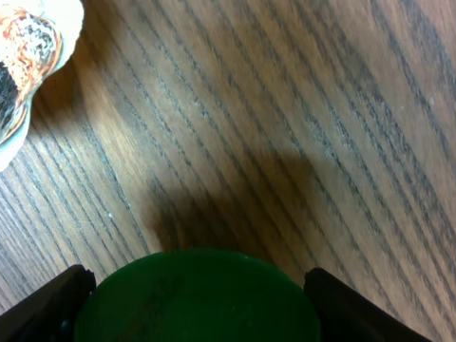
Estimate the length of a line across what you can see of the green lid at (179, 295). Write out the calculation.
Real size ≈ 5.9 cm
Edges: (92, 296), (303, 294)
Apparent size = √((303 - 92)² + (296 - 294)²) = 211 px
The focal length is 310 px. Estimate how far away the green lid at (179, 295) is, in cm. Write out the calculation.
Distance = focal length × real size / apparent size = 310 × 5.9 / 211 = 8.7 cm
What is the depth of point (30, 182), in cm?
11.9
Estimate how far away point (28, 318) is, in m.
0.062
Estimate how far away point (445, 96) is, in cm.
9.7
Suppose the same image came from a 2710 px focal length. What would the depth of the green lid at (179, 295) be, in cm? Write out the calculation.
Distance = focal length × real size / apparent size = 2710 × 5.9 / 211 = 75.8 cm
